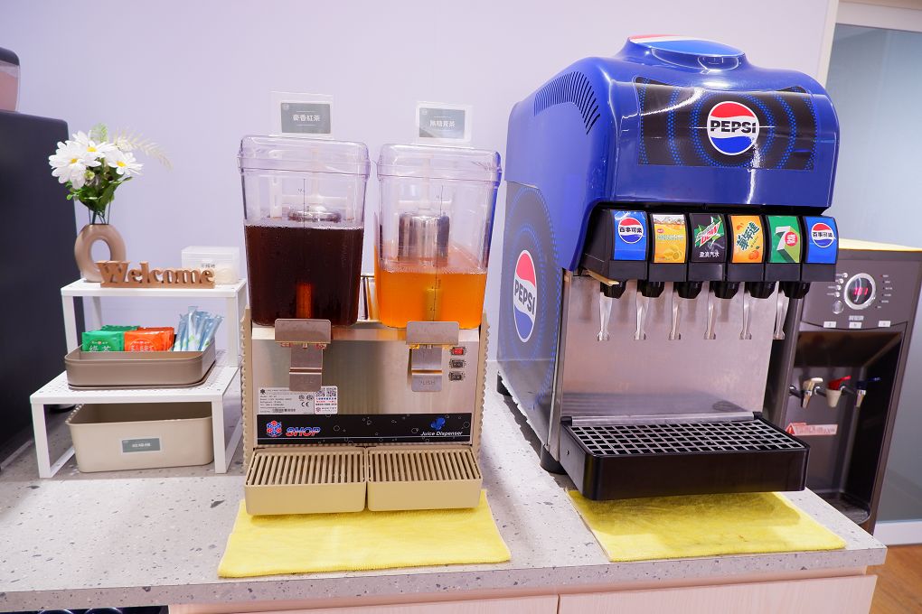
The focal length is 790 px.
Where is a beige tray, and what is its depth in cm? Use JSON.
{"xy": [137, 369], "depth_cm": 143.2}
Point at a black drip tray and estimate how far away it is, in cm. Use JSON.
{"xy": [682, 459], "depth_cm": 131.5}
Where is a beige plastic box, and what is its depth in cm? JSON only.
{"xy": [141, 435], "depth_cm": 144.2}
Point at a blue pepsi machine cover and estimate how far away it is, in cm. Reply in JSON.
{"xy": [672, 135], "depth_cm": 124.6}
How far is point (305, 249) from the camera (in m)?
1.26
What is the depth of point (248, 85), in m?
1.83
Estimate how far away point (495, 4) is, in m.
1.88
